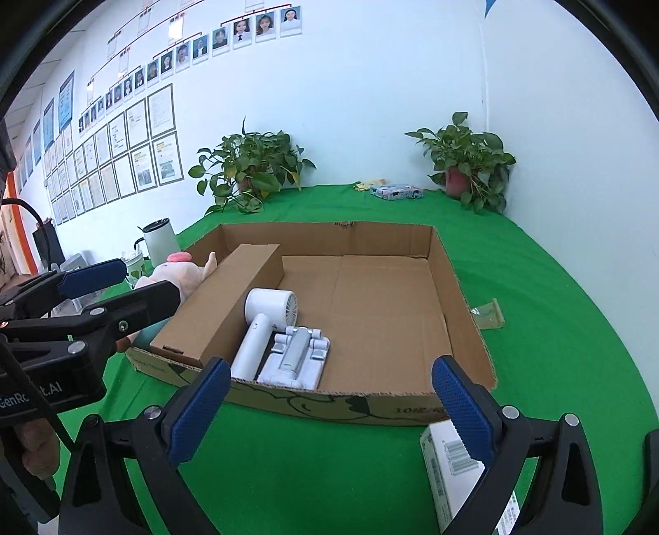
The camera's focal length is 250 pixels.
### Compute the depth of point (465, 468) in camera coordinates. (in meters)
0.149 m

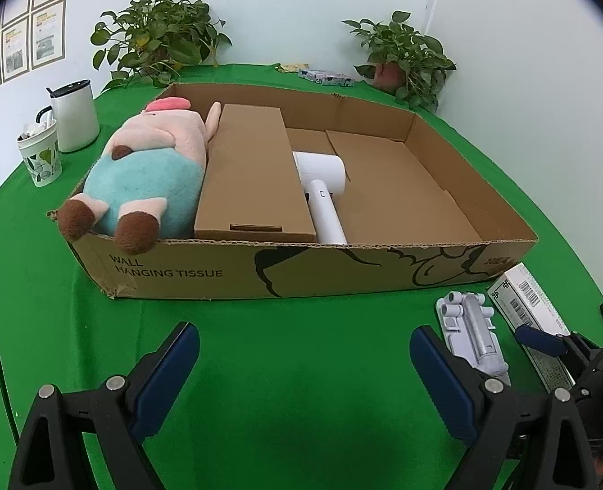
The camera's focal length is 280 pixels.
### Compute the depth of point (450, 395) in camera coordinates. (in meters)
0.070 m

